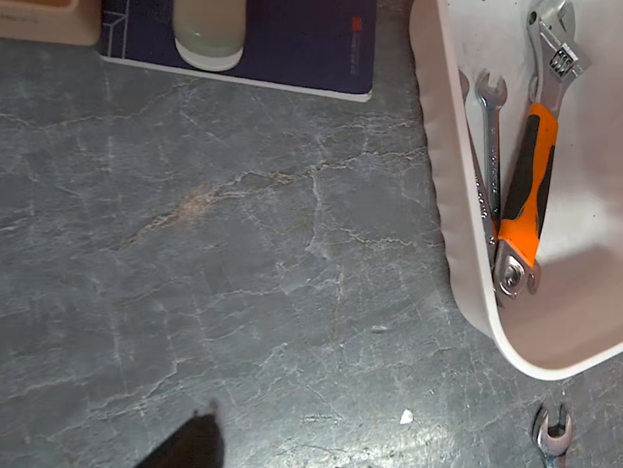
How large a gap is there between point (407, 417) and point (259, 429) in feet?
0.284

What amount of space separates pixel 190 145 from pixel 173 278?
63 mm

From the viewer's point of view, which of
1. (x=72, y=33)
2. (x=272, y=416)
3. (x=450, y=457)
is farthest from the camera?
(x=450, y=457)

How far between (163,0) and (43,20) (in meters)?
0.053

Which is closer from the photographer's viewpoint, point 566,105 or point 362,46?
point 362,46

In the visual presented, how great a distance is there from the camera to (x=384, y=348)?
276mm

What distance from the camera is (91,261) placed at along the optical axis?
0.246 metres

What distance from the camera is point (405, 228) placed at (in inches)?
10.80

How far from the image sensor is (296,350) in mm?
266

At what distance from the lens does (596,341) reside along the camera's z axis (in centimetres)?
24.2

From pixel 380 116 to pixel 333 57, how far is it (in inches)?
1.72

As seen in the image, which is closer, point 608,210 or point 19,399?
point 19,399

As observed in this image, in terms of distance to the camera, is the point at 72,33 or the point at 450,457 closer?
the point at 72,33

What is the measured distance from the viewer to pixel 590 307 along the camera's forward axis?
0.275 m

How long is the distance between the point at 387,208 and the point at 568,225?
14.5cm

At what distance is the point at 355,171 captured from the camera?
0.873 ft

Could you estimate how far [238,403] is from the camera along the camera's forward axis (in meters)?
0.262

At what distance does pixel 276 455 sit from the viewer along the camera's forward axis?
0.268m

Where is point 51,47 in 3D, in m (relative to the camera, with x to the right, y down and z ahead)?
(-0.114, -0.082, 0.237)

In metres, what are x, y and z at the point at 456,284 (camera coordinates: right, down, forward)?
(0.089, 0.029, 0.263)

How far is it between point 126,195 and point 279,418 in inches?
5.27

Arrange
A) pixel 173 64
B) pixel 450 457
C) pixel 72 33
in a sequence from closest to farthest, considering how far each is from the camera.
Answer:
1. pixel 72 33
2. pixel 173 64
3. pixel 450 457

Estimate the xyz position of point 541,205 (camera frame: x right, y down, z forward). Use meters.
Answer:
(0.151, -0.016, 0.266)
